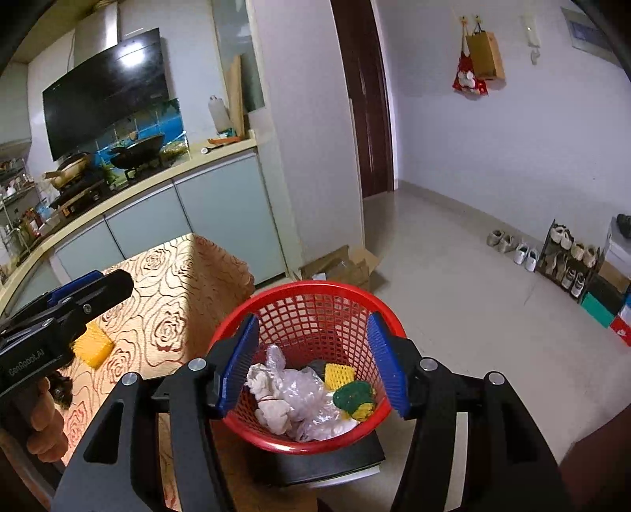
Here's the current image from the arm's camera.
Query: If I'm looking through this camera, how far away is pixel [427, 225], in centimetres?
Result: Pixel [427, 225] sits about 161.7 cm away.
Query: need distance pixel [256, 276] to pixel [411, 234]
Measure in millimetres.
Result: About 1047 mm, straight-line.
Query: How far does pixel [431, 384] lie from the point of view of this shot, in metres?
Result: Roughly 0.065 m from the viewpoint.
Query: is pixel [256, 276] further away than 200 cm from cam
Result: no
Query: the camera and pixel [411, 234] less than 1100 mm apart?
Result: no
